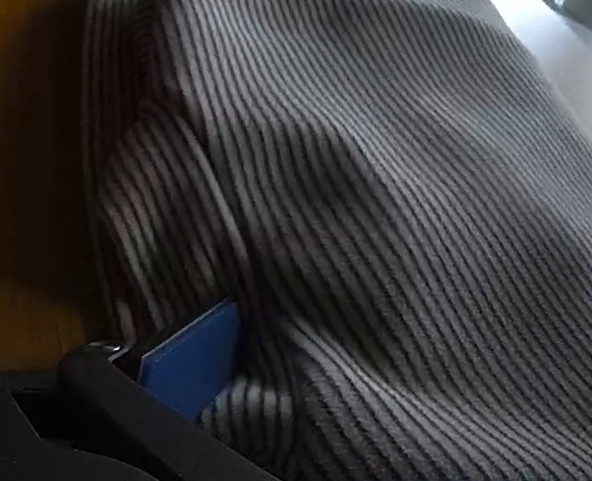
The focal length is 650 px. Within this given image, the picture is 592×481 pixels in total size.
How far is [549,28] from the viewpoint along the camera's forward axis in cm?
41.0

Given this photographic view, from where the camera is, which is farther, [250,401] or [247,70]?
[247,70]

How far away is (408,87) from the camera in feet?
0.715

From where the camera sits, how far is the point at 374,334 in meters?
0.148

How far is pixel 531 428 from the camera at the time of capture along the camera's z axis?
13.9 cm

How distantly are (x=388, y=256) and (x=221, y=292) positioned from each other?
0.042 meters

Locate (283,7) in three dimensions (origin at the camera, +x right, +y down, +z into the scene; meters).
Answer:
(-0.006, -0.083, 0.223)

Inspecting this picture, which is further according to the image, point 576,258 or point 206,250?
point 576,258

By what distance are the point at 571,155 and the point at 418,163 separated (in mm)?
74

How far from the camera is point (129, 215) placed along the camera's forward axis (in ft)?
0.519

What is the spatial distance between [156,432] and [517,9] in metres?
0.417

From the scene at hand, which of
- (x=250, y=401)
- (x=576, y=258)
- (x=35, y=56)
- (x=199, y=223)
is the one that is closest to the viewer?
(x=250, y=401)

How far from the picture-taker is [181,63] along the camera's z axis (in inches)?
6.99

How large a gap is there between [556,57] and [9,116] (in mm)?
324

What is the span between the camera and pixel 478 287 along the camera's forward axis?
0.540ft

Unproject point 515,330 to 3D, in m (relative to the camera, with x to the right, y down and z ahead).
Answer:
(0.055, 0.024, 0.159)

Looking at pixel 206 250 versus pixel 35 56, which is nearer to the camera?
pixel 206 250

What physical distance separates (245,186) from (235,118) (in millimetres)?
20

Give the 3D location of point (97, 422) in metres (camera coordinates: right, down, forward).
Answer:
(-0.029, 0.026, 0.087)

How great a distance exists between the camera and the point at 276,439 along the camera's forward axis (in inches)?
5.27

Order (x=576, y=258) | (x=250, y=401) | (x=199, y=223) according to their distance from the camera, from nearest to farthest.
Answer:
(x=250, y=401)
(x=199, y=223)
(x=576, y=258)

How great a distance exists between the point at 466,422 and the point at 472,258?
0.051 metres

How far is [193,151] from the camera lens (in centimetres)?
16.4
